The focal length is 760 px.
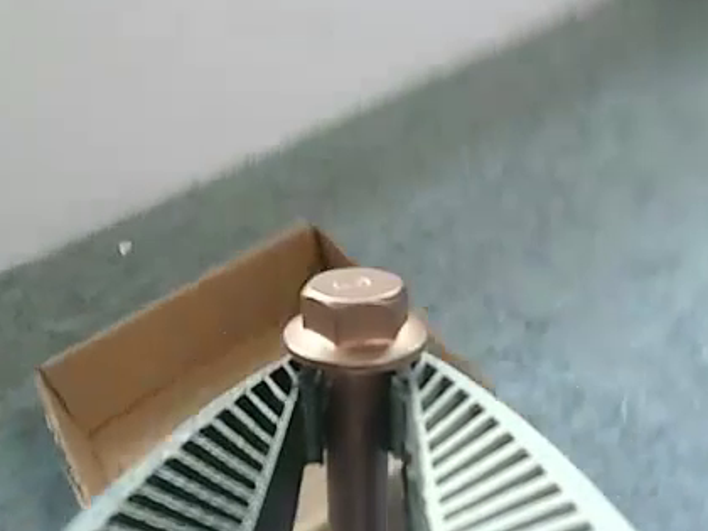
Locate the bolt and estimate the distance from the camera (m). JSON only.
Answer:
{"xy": [356, 326], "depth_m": 0.119}

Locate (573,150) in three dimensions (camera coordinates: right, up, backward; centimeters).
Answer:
(14.3, 7.4, -49.2)

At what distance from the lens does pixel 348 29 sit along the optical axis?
1.728 ft

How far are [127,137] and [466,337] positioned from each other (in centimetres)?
25.5

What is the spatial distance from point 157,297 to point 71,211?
9.7 cm

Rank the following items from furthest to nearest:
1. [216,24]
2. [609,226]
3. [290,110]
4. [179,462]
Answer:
[290,110]
[216,24]
[609,226]
[179,462]

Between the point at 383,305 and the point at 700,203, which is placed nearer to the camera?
the point at 383,305

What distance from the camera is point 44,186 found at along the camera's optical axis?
481 mm

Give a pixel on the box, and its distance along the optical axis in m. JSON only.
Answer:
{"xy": [184, 326], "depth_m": 0.387}

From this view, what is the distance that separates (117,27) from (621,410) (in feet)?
1.14

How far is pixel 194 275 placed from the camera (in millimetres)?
463

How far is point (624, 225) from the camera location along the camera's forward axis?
43.5 cm

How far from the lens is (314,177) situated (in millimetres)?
517

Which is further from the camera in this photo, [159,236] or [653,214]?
[159,236]

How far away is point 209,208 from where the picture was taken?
0.51 meters

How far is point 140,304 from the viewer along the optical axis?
452mm

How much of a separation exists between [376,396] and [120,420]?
0.982 feet

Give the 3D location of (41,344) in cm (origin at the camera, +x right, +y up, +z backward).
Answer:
(-18.0, -4.6, -44.3)

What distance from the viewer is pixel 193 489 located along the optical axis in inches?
3.82
